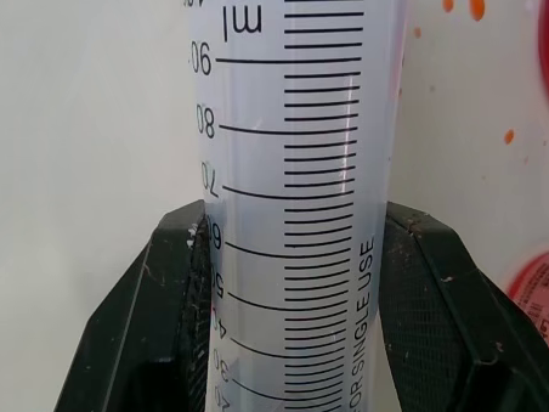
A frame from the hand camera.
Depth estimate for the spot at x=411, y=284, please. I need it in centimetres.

7.9 cm

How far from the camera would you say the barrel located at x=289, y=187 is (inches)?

3.1 in

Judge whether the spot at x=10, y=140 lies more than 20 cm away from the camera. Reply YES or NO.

NO

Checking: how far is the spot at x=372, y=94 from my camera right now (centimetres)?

7.6 cm

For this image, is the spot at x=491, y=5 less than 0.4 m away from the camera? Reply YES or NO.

YES

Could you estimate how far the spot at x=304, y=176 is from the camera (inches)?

3.0 in

